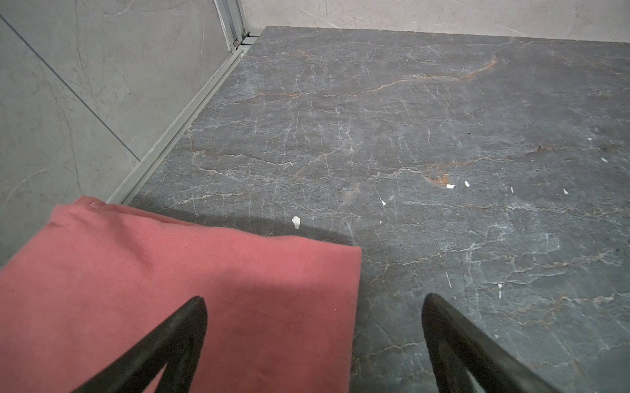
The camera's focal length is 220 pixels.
What's the straight-line gap from fingertip to the fabric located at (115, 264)? Measured at the fingertips, my distance to the fabric is 12.5 cm.
